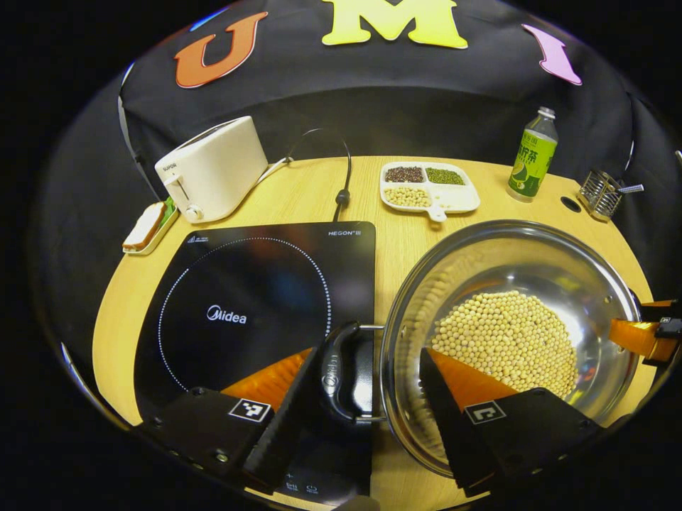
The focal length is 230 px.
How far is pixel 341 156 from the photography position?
0.515 metres

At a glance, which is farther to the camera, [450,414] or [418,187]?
[418,187]

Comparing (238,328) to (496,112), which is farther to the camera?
(496,112)

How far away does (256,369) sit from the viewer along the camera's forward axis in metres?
0.144

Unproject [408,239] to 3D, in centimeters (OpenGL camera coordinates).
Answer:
(8.1, 2.2, -26.7)

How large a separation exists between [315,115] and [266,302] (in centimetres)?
48.4

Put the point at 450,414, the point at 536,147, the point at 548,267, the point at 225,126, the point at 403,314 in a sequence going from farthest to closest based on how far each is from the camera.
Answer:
the point at 225,126
the point at 536,147
the point at 548,267
the point at 403,314
the point at 450,414

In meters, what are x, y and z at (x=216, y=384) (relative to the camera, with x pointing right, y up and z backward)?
(-0.107, -0.115, -0.136)

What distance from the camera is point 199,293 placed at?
0.202 meters

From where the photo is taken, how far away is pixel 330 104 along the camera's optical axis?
41.1 cm

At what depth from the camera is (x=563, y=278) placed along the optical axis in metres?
0.147

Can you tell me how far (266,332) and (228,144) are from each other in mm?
346

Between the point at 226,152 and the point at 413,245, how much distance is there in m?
0.343

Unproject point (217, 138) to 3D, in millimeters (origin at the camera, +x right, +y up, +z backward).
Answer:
(-207, 208, -280)

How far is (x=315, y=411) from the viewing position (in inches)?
3.78

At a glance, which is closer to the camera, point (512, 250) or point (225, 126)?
point (512, 250)

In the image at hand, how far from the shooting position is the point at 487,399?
0.064m

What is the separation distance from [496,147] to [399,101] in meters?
0.288

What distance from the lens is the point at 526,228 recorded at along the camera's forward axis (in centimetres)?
15.1

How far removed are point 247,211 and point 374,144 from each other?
1.119 ft

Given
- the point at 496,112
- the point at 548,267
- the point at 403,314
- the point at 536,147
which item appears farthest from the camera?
the point at 496,112

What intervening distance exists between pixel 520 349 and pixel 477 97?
0.573m

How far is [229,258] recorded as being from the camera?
22.9 cm
